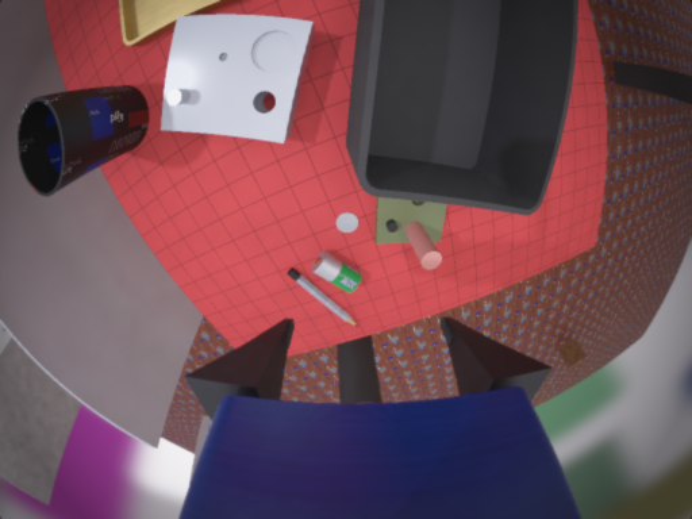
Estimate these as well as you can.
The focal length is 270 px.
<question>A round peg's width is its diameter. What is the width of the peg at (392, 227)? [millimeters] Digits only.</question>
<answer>11</answer>
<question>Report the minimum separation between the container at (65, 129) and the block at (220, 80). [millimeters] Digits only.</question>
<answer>37</answer>
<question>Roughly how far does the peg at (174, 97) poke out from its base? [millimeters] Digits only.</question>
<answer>16</answer>
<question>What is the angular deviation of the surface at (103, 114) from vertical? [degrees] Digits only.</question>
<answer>1</answer>
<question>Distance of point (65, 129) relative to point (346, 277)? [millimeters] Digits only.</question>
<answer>289</answer>
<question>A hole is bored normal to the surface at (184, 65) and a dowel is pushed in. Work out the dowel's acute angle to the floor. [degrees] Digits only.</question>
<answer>90</answer>
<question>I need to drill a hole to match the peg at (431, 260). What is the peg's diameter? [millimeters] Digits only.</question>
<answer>19</answer>
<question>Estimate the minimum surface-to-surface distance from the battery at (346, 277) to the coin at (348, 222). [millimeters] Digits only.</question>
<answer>27</answer>
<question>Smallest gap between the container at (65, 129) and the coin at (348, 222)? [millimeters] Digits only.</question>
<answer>224</answer>
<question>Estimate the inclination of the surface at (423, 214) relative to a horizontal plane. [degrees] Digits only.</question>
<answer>1</answer>
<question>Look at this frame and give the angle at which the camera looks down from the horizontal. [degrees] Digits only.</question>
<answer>56</answer>
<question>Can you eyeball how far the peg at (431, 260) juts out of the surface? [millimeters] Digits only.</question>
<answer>57</answer>
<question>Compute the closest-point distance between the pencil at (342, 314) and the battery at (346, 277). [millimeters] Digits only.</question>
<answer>19</answer>
